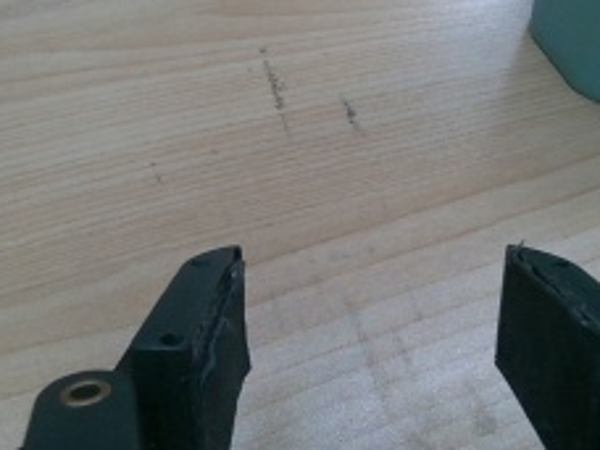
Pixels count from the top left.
Question: Camera-to-pixel [359, 280] range?
Answer: 15.4 cm

Question: Which one is more in the foreground, pixel [556, 322] or pixel [575, 161]?
Answer: pixel [556, 322]

Question: Along the viewing direction, how far away is pixel [322, 9]?
Answer: 21.2 cm

Question: distance pixel [411, 56] and pixel [575, 161]
Answer: 6.5 cm

